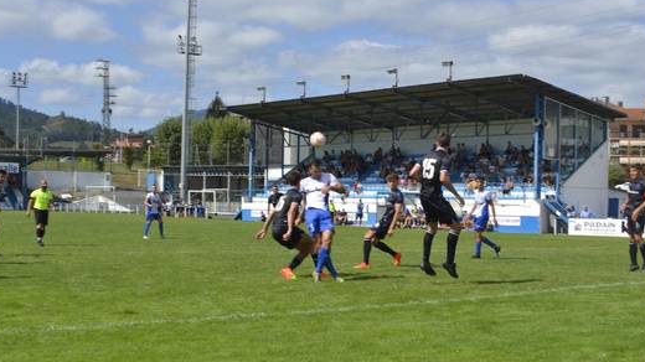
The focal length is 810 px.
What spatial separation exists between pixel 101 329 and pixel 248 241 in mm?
20223

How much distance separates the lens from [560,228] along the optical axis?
47.5 meters

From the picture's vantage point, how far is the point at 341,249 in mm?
23722

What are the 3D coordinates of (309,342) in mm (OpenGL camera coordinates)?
(-126, -1572, -7880)

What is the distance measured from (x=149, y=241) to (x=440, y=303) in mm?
18925

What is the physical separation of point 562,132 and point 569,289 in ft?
143

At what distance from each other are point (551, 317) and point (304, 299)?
3.32 m

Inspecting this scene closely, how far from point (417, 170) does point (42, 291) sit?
19.0ft

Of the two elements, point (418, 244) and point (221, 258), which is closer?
point (221, 258)

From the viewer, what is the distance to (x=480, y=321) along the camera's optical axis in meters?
8.93

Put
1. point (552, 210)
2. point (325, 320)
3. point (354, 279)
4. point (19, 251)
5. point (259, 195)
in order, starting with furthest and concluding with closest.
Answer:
point (259, 195) → point (552, 210) → point (19, 251) → point (354, 279) → point (325, 320)

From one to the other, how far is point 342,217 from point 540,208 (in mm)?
13967

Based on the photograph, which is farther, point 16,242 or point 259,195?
point 259,195

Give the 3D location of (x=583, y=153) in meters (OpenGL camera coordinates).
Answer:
(17.82, 1.91, -54.86)

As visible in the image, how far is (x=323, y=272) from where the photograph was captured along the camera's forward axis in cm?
1449

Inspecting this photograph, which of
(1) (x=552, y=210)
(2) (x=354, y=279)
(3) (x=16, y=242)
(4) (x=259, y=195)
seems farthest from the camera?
(4) (x=259, y=195)

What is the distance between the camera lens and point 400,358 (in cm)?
713

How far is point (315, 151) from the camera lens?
6900cm

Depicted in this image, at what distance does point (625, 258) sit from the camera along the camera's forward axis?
21136 mm

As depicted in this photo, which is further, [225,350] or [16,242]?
[16,242]

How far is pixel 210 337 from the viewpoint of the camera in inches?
323

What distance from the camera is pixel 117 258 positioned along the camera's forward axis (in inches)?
742

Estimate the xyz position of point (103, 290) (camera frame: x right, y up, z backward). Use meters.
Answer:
(-3.24, -1.63, -12.19)
